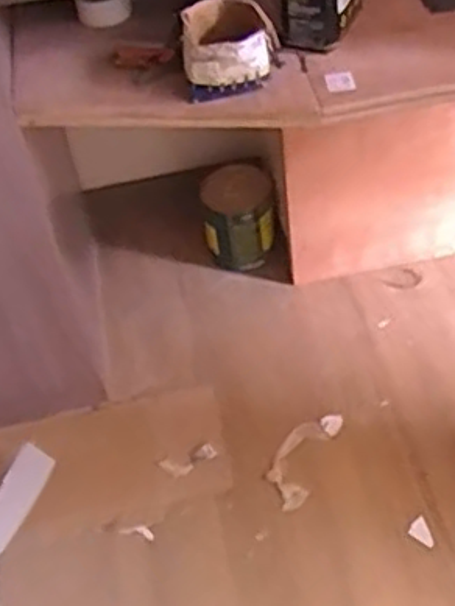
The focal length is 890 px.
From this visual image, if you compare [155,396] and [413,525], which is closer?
[413,525]

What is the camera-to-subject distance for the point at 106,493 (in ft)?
5.72

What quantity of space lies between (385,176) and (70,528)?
938 millimetres

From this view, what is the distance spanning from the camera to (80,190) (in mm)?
2161

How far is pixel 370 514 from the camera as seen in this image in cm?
169.6

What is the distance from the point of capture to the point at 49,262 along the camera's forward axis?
170.9 cm

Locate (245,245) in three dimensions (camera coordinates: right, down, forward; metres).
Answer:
(0.042, -0.135, 2.063)

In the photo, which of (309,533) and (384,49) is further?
(309,533)

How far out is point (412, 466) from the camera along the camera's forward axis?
1744 millimetres

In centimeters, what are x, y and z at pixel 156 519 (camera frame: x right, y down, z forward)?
(-13.3, 40.1, 172.1)

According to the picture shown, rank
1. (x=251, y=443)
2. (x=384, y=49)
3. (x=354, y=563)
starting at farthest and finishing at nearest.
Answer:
(x=251, y=443), (x=354, y=563), (x=384, y=49)

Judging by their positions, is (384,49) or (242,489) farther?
(242,489)

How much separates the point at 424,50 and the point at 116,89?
48.4cm

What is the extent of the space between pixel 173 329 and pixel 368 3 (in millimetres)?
891

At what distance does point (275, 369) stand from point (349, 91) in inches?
31.11

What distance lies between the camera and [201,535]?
170.0 centimetres

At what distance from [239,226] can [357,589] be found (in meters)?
0.82

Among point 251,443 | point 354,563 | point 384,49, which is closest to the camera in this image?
point 384,49

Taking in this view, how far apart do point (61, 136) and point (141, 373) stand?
60.4 cm

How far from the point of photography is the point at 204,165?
2.12 meters

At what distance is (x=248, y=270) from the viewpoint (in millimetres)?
2077

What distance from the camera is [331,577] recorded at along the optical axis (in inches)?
64.06

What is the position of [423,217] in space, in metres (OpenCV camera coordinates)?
(0.436, -0.192, 1.972)
